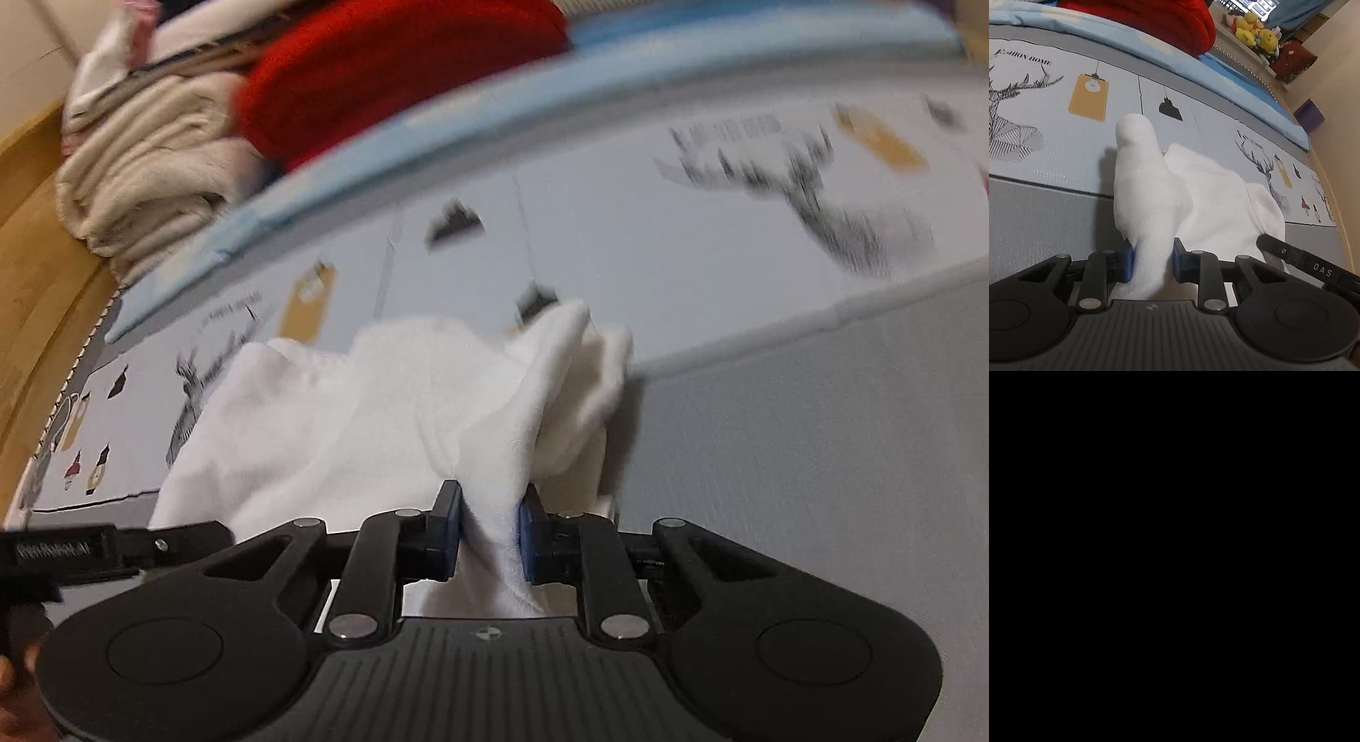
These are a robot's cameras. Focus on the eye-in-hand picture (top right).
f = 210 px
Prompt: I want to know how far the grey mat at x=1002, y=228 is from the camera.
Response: The distance from the camera to the grey mat at x=1002, y=228 is 156 mm.

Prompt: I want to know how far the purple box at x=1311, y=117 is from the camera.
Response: The distance from the camera to the purple box at x=1311, y=117 is 1311 mm.

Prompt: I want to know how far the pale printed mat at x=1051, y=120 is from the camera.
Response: The distance from the camera to the pale printed mat at x=1051, y=120 is 250 mm.

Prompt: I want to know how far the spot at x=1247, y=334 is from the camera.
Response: The distance from the camera to the spot at x=1247, y=334 is 46 mm.

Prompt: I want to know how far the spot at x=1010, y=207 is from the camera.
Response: The distance from the camera to the spot at x=1010, y=207 is 171 mm.

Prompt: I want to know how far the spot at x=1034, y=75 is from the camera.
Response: The distance from the camera to the spot at x=1034, y=75 is 264 mm.

